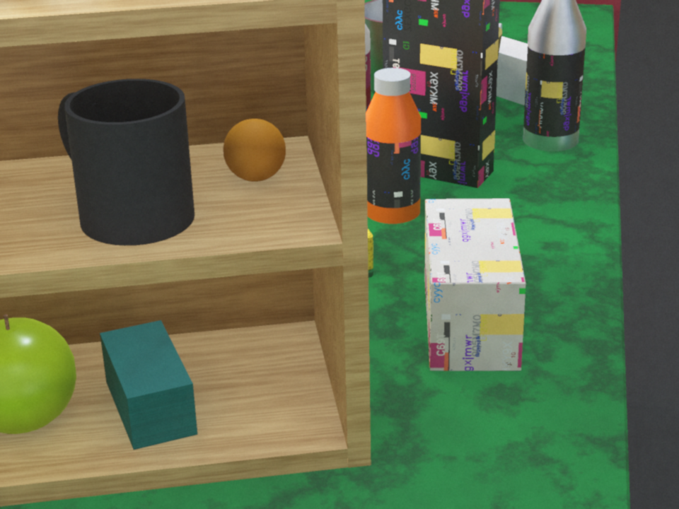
**Question:** What depth does the camera see the box at (473, 285) at? Answer in a sentence.
**Answer:** It's 90.7 centimeters away.

**Question:** Which of these two is further from the camera: the point at (93, 402), the point at (501, 68)? Answer in a sentence.
**Answer:** The point at (501, 68) lies farther out.

**Question:** Could you estimate how far the bottle at (393, 150) is from the camera? Tell me briefly.
**Answer:** 110.8 centimeters.

**Question:** is the ball at (254, 150) closer than 100 centimeters to the camera
**Answer:** Yes

**Question:** Quick sanity check: the point at (344, 306) more than 170 centimeters out from the camera?
**Answer:** No

**Question:** How much more distant from the viewpoint is the point at (180, 38) than the mug at (129, 160)? Tell me briefly.
**Answer:** Looks like 11.2 centimeters.

**Question:** Which one is closer up, the point at (461, 261) or the point at (631, 486)? Tell me briefly.
**Answer:** The point at (461, 261), it seems.

**Question:** Camera-to-point at (116, 432) range? Tell me briefly.
**Answer:** 86.3 centimeters from the camera.

